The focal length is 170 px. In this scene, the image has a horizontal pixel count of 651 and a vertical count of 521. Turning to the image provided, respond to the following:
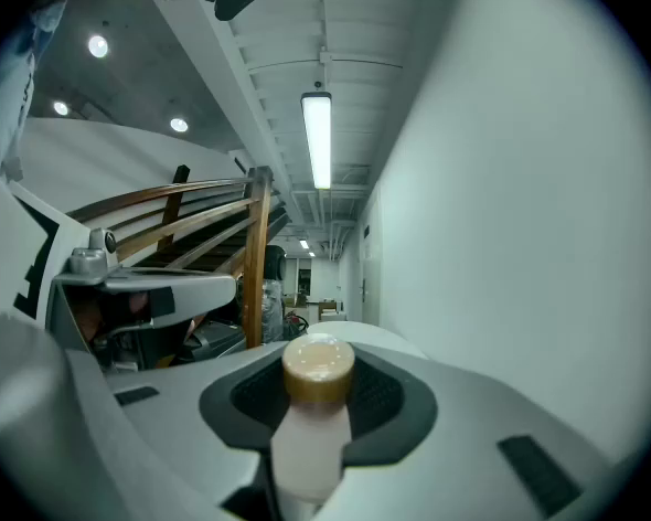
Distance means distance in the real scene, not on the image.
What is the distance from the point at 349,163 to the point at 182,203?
227.3 centimetres

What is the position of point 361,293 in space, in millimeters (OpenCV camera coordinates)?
(517, 468, 2338)

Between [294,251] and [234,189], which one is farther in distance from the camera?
[294,251]

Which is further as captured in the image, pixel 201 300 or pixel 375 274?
pixel 375 274

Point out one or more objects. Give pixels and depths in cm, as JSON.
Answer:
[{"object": "railing", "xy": [255, 268], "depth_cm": 142.0}]

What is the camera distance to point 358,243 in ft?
8.916

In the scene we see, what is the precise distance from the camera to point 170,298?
0.272ft

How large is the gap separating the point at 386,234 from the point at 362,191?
0.994 m

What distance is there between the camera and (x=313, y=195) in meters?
2.231

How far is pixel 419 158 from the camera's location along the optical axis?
0.747m

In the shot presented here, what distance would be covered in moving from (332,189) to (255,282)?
1460 millimetres

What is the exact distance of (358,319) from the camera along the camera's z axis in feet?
8.254

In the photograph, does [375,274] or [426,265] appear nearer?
[426,265]

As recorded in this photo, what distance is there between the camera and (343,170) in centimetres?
195.0

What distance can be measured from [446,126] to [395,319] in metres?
1.125

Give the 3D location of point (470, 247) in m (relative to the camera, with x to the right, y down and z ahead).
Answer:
(0.495, -0.044, 0.465)

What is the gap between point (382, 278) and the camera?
55.50 inches

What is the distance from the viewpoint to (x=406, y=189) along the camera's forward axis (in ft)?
3.103
